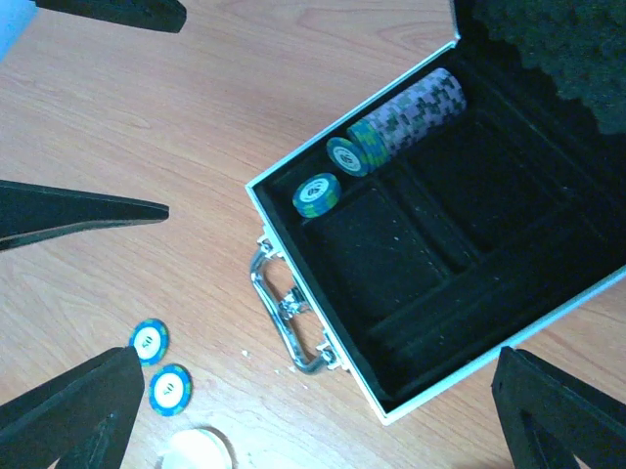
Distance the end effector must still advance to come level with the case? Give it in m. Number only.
0.17
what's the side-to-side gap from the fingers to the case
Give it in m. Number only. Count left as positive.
-0.09
